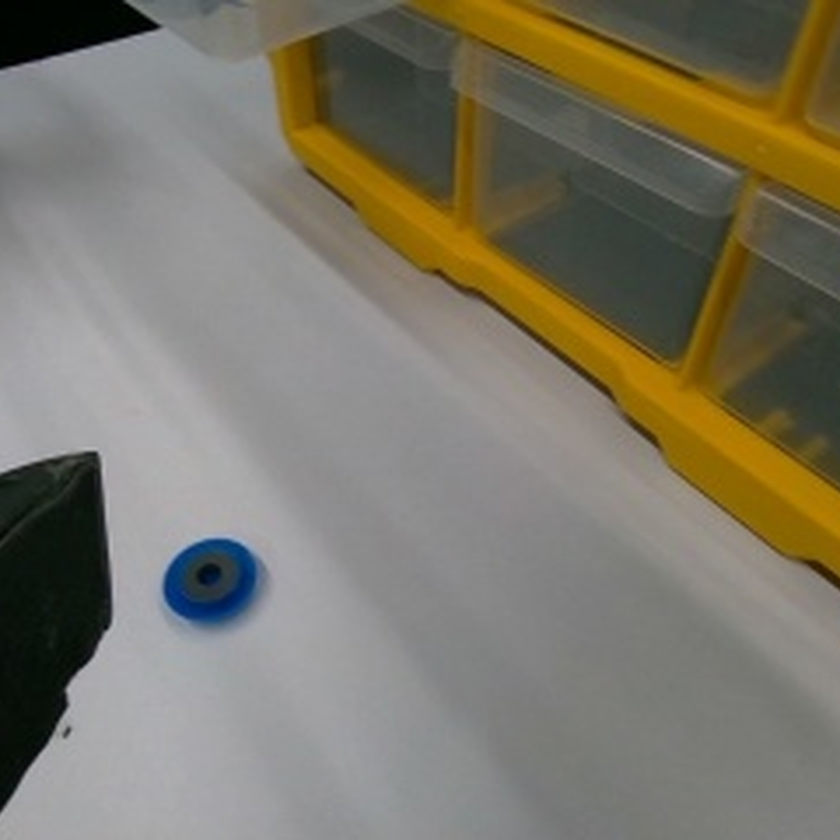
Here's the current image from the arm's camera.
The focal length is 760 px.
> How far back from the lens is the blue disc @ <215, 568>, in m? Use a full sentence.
Relative to the camera, the blue disc @ <215, 568> sits at a depth of 0.240 metres.
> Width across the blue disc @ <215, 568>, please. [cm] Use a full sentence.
The physical width of the blue disc @ <215, 568> comes out to 2.8 centimetres.
